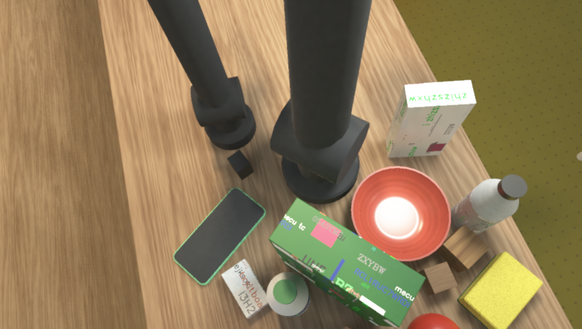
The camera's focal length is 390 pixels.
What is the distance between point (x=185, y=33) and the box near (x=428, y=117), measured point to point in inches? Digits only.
13.5
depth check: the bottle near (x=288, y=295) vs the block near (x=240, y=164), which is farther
block
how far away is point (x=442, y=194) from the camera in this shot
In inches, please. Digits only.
24.2
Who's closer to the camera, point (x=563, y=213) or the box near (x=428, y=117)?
box near (x=428, y=117)
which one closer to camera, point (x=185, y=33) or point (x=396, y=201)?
point (x=185, y=33)
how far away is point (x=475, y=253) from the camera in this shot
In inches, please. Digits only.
22.4
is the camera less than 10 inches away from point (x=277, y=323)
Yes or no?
no
